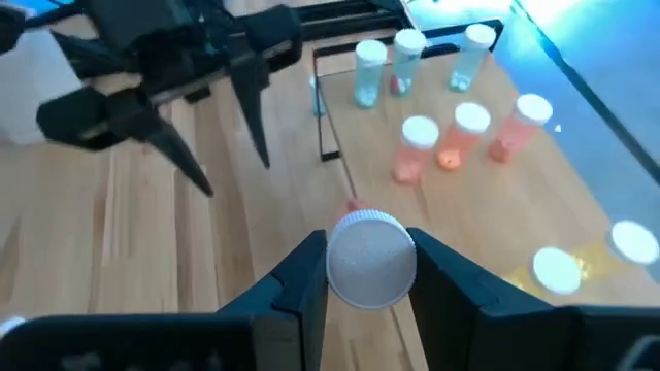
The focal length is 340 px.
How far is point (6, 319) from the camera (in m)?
0.364
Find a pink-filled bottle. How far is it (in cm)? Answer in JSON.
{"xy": [530, 114], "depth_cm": 24.9}
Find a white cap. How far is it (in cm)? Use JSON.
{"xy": [372, 254], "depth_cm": 9.1}
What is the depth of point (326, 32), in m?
0.599
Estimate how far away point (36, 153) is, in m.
0.473
